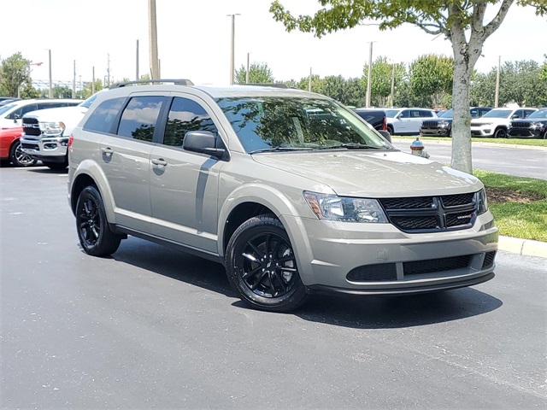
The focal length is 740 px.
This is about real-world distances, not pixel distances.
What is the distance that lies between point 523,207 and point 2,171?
12.4 metres

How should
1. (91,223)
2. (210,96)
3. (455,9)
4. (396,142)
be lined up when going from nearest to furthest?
(210,96)
(91,223)
(455,9)
(396,142)

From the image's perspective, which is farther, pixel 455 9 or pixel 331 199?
pixel 455 9

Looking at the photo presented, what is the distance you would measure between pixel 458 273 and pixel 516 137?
3340 cm

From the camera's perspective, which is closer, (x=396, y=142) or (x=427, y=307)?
(x=427, y=307)

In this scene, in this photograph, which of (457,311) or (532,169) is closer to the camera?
(457,311)

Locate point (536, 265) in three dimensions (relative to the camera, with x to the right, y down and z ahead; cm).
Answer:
(281, 64, 796)

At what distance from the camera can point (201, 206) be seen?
6.46 m

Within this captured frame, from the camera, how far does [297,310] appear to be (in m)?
5.92

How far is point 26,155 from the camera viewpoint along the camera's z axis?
746 inches

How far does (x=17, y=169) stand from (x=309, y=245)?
14.6 m

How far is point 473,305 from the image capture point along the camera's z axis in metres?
6.23

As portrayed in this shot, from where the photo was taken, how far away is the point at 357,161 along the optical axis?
6184 millimetres

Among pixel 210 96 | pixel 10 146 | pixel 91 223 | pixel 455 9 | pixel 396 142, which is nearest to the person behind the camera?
pixel 210 96

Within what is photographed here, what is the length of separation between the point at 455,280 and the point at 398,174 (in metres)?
0.92

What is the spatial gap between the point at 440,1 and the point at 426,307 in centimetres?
651

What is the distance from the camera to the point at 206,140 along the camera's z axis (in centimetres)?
625

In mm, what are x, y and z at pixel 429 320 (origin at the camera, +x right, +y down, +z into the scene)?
(1201, 892, 5730)

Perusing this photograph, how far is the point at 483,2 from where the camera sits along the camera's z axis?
1174 cm

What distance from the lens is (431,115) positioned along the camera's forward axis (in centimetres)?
4112

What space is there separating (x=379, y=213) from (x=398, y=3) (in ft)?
23.2

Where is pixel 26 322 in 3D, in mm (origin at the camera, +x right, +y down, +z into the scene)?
(-1859, 886, 5609)

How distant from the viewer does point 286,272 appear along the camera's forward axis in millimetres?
5812
